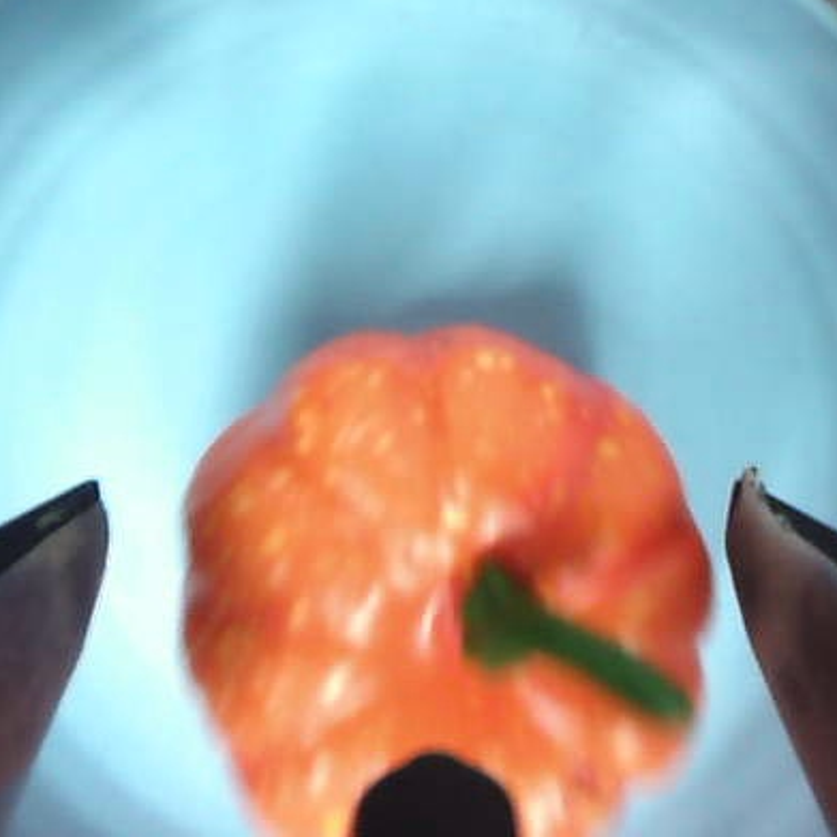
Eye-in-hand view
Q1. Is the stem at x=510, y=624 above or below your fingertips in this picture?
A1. The stem at x=510, y=624 appears below the fingertips in the picture.

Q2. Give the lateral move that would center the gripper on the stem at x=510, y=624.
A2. Roughly 11 mm right for the stem at x=510, y=624.

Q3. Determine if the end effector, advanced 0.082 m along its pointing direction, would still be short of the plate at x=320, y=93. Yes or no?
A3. no

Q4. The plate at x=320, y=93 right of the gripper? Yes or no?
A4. no

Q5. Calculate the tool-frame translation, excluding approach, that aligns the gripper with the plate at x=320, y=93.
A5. It's 18 mm left and 47 mm up in the gripper's frame.

